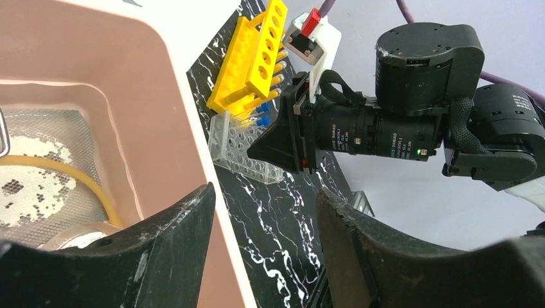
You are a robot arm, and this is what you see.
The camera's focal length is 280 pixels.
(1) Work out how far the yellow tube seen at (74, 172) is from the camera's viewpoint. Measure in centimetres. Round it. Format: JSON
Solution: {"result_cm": 25}
